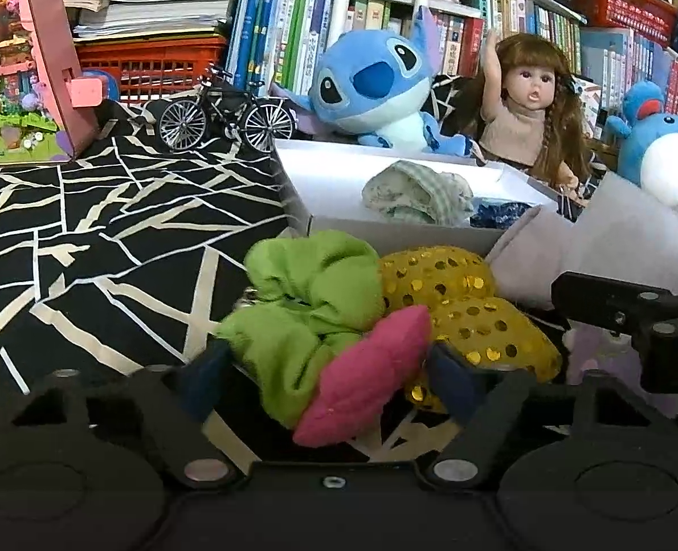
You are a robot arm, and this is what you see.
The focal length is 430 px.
Is the camera more than 48 inches away from pixel (570, 179)?
nope
What distance is pixel (74, 278) from the camera at, in inches? No need to be exact.
approx. 8 inches
Give me the range from the camera to pixel (470, 184). Use inches. No need to be exact.
approx. 19 inches
Estimate the camera's range to pixel (194, 203). Use inches. No need to be exact.
approx. 13 inches
Estimate the distance from the camera to pixel (450, 205). Use inches. No need to be exact.
approx. 11 inches
What is the distance between pixel (450, 205) and pixel (183, 235), measured point to point, in inches? No need to be exact.
approx. 7 inches
Say whether pixel (11, 122) sits closer to the lens than pixel (183, 235) does.
nope
How distant is pixel (74, 278) from pixel (470, 184), in inches? No need to be exact.
approx. 17 inches
